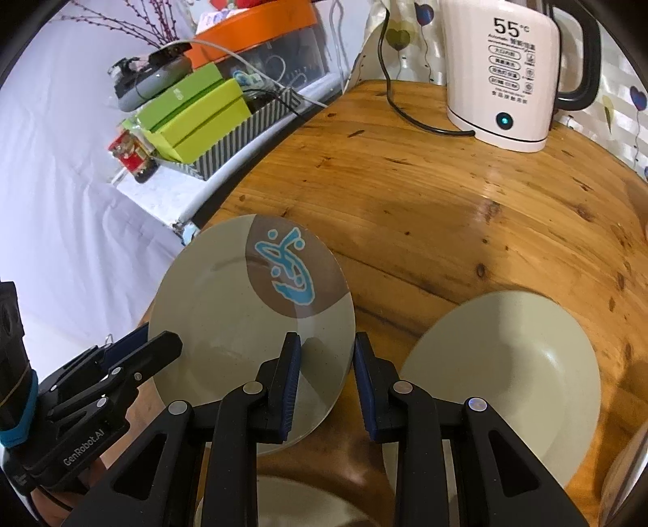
Q: Can you tell how far the plain grey bowl at [502, 381] is from the camera? Report lengths in millimeters. Return JSON.
A: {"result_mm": 107}
Q: Can you tell how far the blue motif at [295, 294] is from the camera? Report lengths in millimeters. Return JSON.
A: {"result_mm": 139}
Q: Can you tell how far the point at [514, 167] is from the camera? Report lengths in millimeters. Return JSON.
A: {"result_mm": 184}
Q: Can you tell how far the wooden table at [446, 211] is from the camera? Report lengths in millimeters. Return JSON.
A: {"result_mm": 182}
Q: Can you tell how far the point at [320, 244] is from the camera? Report lengths in millimeters. Return JSON.
A: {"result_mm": 136}
Q: Can you tell how far the point at [304, 324] is from the camera? Report lengths in millimeters. Return JSON.
A: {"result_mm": 131}
Q: is the point at [369, 486] nearer to camera compared to the point at [271, 380]
Return JSON.
A: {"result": false}
Q: How much farther from the viewer is the point at [150, 220] than the point at [248, 405]? Report lengths in millimeters. Return JSON.
A: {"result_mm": 775}
